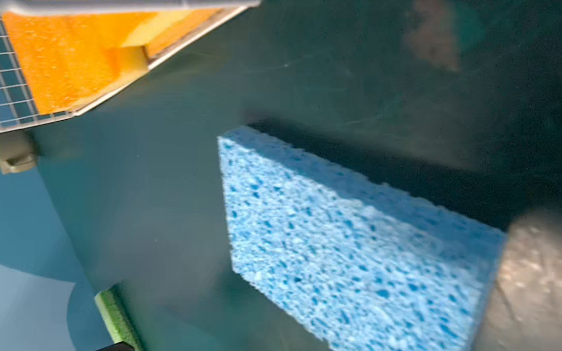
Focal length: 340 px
How far back is the spot at pixel (21, 180) relative to the loose blue sponge at (353, 268), as seen by the camera? Tell me briefly.
=> 61 centimeters.
How far into the scene is the spot at pixel (411, 62), counting from the camera? Answer in a sentence.
=> It's 10 centimeters away.
Estimate the camera's range to the spot at pixel (250, 306). Tell me briefly.
=> Looks like 24 centimeters.
The spot at pixel (235, 319) — depth? Answer in a sentence.
=> I'd estimate 26 centimeters.
how about the spot at pixel (351, 171), is it farther than 21 centimeters from the camera
Reply YES or NO.
=> NO.
